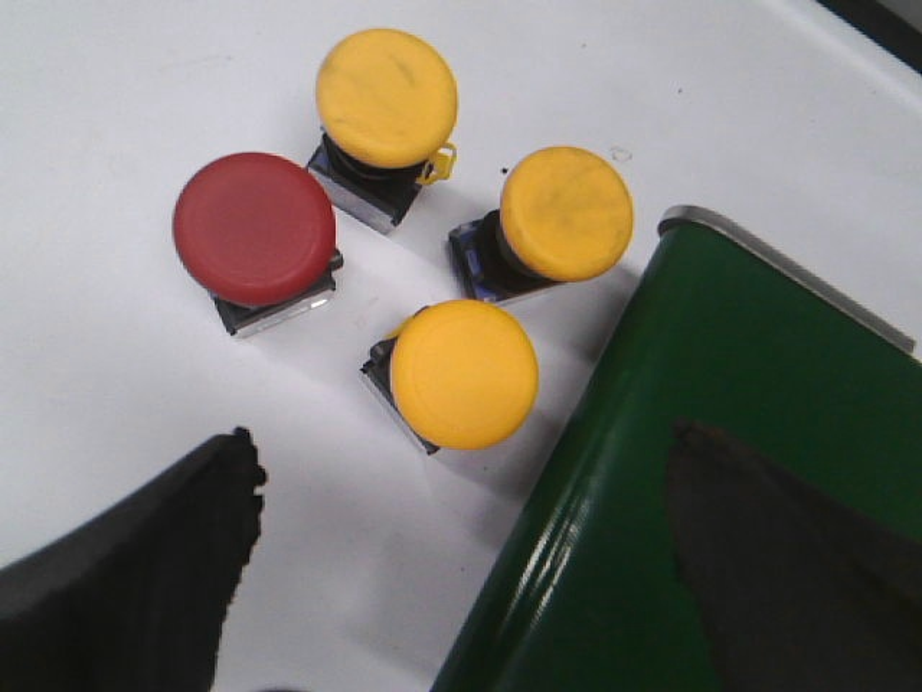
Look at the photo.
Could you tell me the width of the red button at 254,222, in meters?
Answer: 0.038 m
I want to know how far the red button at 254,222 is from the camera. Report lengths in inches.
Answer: 6.8 in
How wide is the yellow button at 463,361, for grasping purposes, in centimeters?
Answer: 3.8 cm
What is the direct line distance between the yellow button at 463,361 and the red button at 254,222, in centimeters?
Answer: 6.1 cm
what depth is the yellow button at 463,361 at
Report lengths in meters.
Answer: 0.177 m
